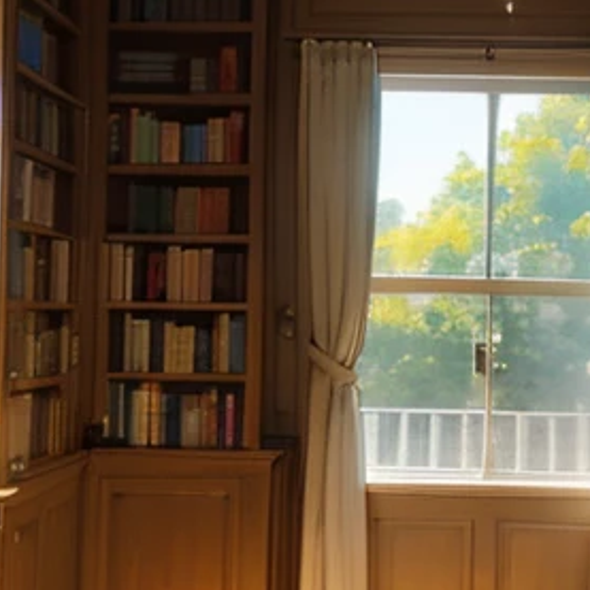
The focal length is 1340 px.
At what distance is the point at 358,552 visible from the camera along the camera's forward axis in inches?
220

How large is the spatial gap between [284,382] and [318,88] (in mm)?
1279

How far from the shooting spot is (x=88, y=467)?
18.3 ft

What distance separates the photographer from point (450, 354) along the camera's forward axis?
19.2ft

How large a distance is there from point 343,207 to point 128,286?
0.97 metres

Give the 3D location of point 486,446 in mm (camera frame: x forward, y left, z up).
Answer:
(5793, -837, -660)

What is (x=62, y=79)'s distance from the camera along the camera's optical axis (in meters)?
5.59

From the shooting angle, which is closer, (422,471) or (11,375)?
(11,375)

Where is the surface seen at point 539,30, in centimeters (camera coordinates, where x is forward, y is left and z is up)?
(565, -105, 113)

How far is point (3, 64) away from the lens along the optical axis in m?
4.62

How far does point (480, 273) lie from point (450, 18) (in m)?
1.12

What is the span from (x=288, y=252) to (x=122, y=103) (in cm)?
96

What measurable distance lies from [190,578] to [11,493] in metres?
1.21

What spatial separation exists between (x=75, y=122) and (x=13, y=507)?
5.70ft

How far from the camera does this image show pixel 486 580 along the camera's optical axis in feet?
18.5

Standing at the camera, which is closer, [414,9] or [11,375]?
[11,375]

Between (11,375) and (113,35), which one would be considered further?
(113,35)

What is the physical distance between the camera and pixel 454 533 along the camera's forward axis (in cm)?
566

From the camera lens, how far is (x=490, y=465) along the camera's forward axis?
5786 millimetres

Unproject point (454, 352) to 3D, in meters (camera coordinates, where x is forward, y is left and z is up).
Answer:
(5.84, -0.70, -0.25)

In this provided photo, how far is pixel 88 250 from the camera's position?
5.68 metres
